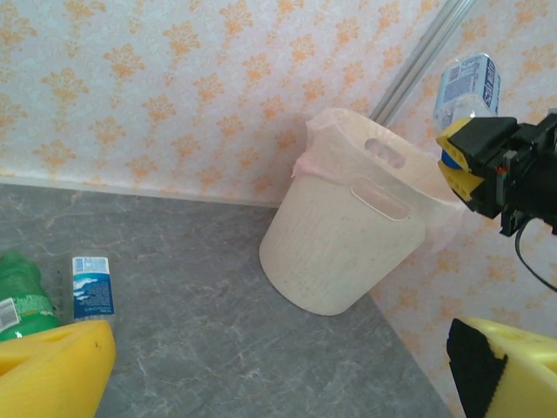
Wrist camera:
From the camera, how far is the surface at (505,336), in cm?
7.7 cm.
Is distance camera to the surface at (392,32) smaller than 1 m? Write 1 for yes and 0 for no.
1
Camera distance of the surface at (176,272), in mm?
Its depth is about 546 mm.
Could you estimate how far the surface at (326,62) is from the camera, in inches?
26.6 in from the camera.
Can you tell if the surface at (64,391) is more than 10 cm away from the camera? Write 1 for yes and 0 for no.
0
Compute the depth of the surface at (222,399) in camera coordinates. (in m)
Around 0.427 m.
